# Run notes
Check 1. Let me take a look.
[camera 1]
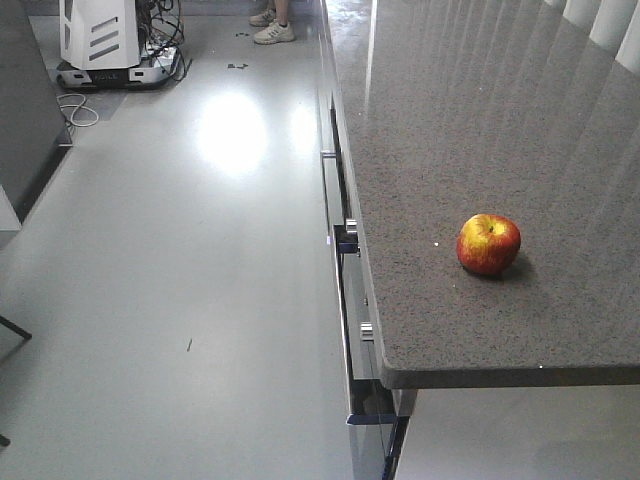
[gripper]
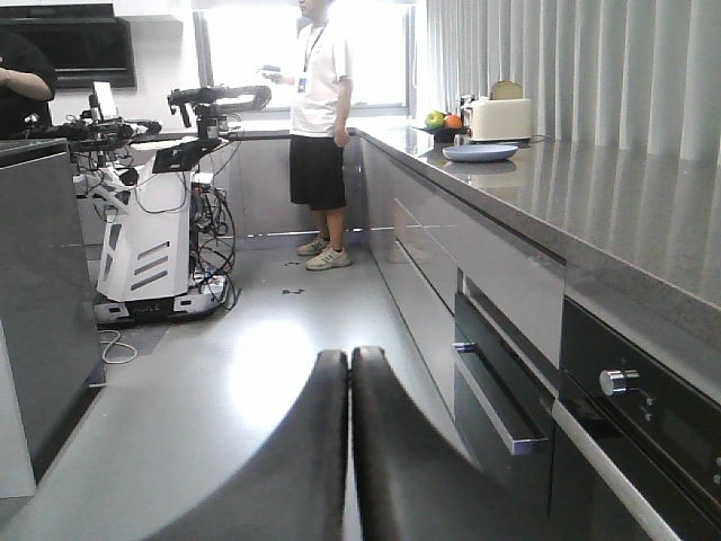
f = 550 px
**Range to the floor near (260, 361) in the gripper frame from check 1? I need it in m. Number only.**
2.16

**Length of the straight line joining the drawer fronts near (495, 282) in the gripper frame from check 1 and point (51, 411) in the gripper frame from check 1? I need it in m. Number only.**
1.34

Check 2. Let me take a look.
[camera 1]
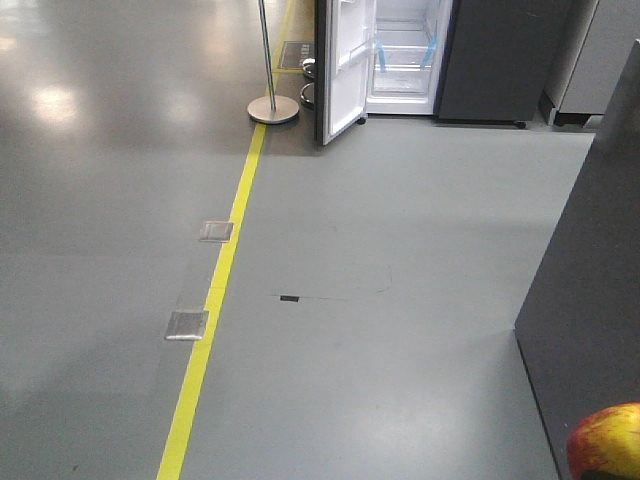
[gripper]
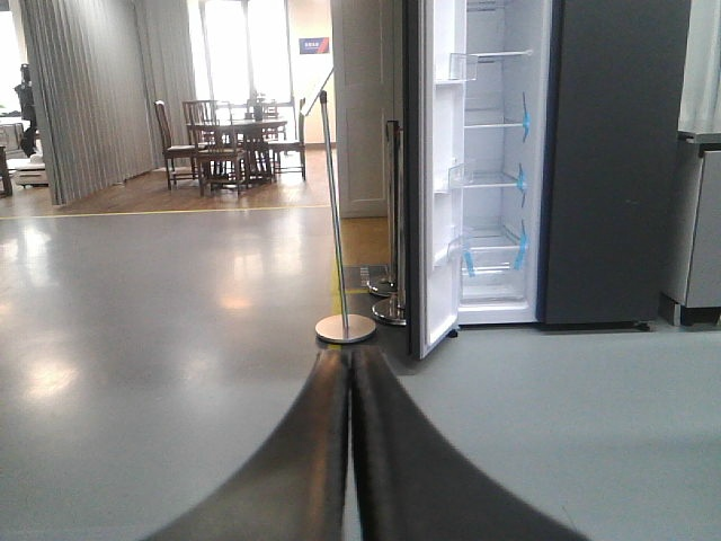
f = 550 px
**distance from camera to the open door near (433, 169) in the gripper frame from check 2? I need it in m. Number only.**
1.87

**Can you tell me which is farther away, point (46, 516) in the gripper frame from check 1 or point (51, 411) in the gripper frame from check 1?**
point (51, 411) in the gripper frame from check 1

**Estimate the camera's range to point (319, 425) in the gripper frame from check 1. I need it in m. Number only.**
0.08

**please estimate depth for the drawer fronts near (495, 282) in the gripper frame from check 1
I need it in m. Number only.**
1.14

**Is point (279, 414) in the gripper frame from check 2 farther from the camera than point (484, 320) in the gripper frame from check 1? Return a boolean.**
true

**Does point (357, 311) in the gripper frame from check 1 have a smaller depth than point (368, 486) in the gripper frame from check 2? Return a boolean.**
false

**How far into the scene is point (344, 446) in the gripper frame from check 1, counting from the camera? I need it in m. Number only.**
0.09

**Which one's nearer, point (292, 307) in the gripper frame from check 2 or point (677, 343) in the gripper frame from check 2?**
point (677, 343) in the gripper frame from check 2

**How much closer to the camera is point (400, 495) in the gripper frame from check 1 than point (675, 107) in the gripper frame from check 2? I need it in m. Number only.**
1.98

